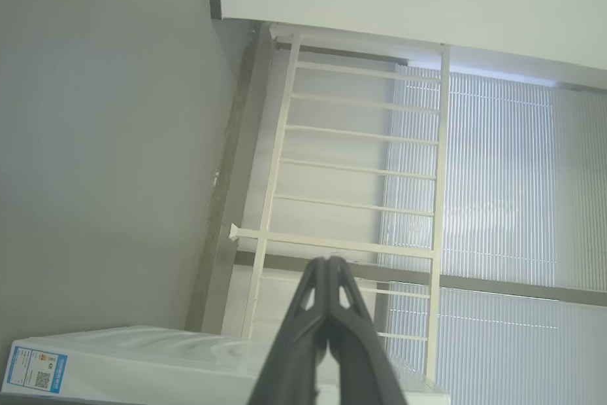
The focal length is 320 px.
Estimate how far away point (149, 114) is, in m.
0.818
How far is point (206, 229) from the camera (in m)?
1.145
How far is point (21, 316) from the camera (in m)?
0.535
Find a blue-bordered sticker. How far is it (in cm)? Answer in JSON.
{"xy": [38, 366], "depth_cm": 54.3}
